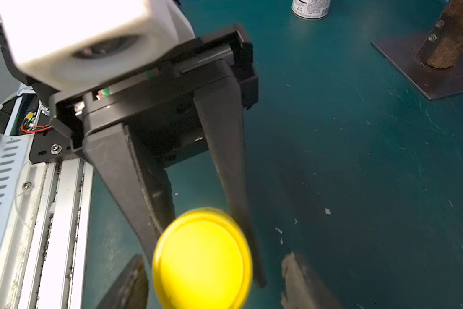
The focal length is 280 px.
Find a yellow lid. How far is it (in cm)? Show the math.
Location: (202, 257)
Opposite edges: (152, 268), (252, 268)
Size in the image = 252 - 152 = 100 px
Actual size: about 3.3 cm
Depth = focal length * actual size / size in the image = 280 * 3.3 / 100 = 9.2 cm
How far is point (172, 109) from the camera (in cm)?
14.0
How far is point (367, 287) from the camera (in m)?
0.269
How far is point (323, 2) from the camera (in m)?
0.551
